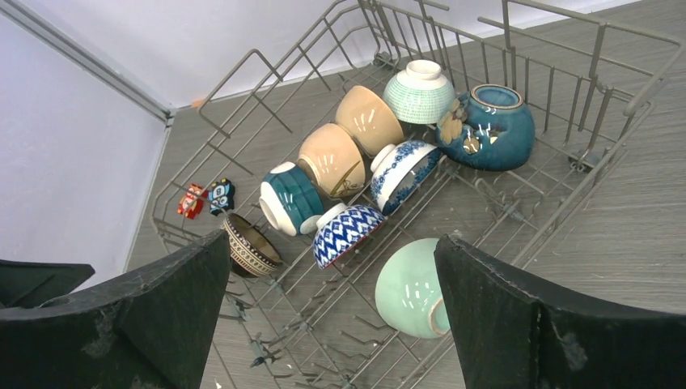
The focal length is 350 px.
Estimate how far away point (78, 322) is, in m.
0.06
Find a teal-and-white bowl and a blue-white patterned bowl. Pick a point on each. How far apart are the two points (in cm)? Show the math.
Teal-and-white bowl: pixel (420, 91), depth ≈ 49.1 cm
Blue-white patterned bowl: pixel (346, 224), depth ≈ 43.8 cm
Difference across the image ≈ 21.1 cm
Depth difference = 49.1 − 43.8 = 5.3 cm
Straight-line distance = √(difference across the image² + depth difference²) = √(21.1² + 5.3²) = 21.8 cm
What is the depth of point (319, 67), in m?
0.73
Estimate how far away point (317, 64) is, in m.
0.73
